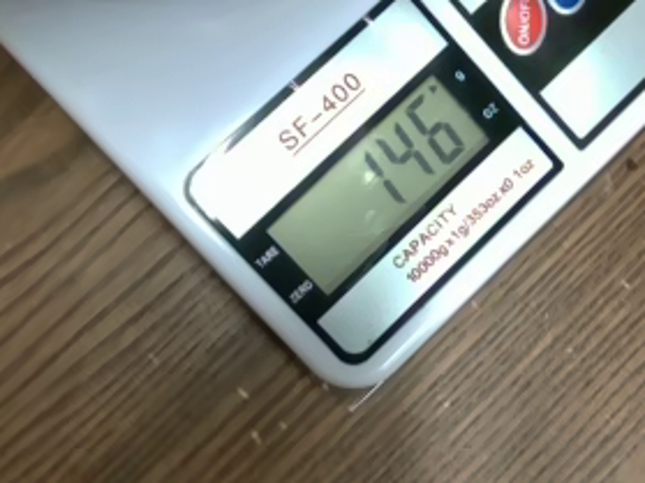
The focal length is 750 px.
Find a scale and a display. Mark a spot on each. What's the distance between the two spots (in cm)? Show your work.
Scale: pixel (361, 63), depth ≈ 16.6 cm
Display: pixel (419, 146), depth ≈ 16.8 cm
Gap in the image plane ≈ 2.2 cm
Depth gap = 16.8 - 16.6 = 0.2 cm
Total distance = √(gap in the image plane² + depth gap²) = √(2.2² + 0.2²) = 2.2 cm
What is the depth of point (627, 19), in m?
0.176
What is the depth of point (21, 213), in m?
0.177
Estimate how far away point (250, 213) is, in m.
0.162
